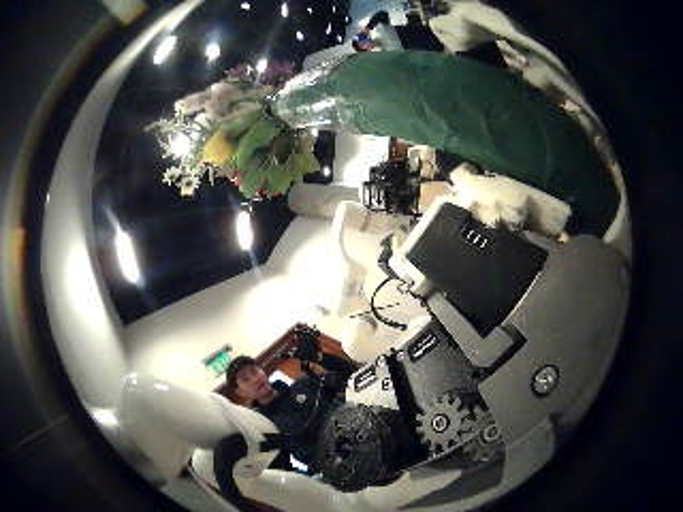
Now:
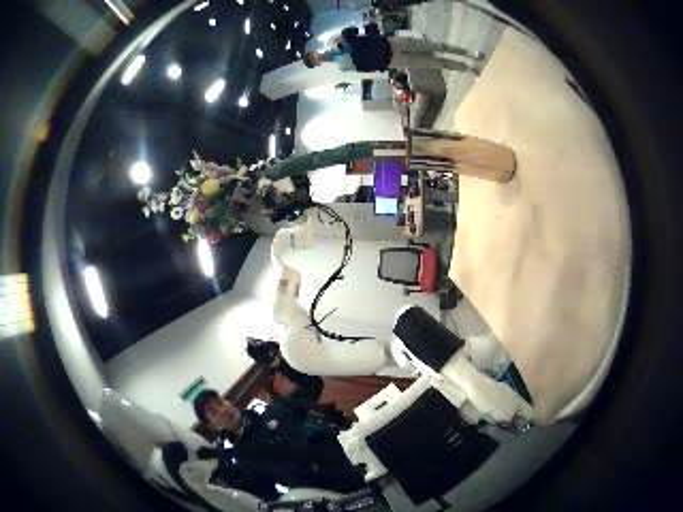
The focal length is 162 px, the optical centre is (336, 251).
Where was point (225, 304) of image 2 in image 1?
[259, 275]
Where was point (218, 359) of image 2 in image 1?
[249, 327]
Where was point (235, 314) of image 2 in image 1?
[269, 286]
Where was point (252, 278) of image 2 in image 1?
[288, 253]
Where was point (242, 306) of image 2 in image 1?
[276, 279]
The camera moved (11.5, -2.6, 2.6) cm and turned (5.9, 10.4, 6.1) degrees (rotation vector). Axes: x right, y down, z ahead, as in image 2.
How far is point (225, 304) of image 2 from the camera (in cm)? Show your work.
In image 1: (259, 275)
Lens distortion: too large to triangulate
Depth by eye: about 216.3 cm
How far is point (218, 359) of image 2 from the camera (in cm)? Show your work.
In image 1: (249, 327)
Lens distortion: too large to triangulate
Depth by eye: about 125.6 cm
